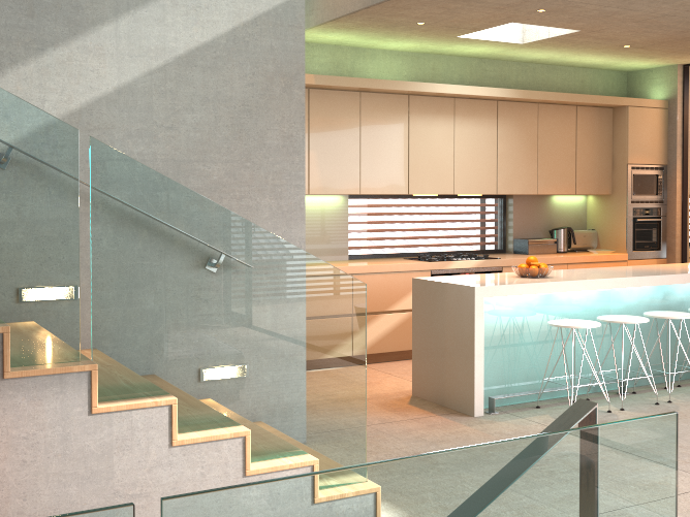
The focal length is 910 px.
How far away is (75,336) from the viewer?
12.1 ft

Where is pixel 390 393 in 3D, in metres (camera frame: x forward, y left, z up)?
(7.06, -0.36, -1.04)

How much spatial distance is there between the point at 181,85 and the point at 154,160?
0.46 m

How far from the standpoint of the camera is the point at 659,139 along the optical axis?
32.2 feet

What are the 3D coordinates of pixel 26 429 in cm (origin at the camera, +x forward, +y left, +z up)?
(353, 121, -65)

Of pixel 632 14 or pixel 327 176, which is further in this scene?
pixel 327 176

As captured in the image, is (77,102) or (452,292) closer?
(77,102)

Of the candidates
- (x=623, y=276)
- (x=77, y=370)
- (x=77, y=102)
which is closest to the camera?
(x=77, y=370)

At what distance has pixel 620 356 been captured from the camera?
23.5ft

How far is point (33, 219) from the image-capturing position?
358 centimetres

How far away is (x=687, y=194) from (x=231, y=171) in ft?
20.8

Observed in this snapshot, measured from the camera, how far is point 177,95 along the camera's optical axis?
204 inches

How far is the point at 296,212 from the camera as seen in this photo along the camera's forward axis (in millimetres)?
5571

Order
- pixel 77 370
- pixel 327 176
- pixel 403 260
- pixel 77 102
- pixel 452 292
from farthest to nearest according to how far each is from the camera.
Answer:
1. pixel 403 260
2. pixel 327 176
3. pixel 452 292
4. pixel 77 102
5. pixel 77 370

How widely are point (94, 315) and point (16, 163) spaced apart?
0.67m

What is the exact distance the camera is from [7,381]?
11.4 feet

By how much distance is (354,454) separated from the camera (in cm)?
433

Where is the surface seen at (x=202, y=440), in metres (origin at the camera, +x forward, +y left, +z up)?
(3.87, 0.59, -0.76)

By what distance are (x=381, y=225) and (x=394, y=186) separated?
69 cm

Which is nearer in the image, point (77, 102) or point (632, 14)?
point (77, 102)

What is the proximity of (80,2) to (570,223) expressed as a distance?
6.61 metres

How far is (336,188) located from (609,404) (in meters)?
3.14

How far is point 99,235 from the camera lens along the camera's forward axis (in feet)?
12.1
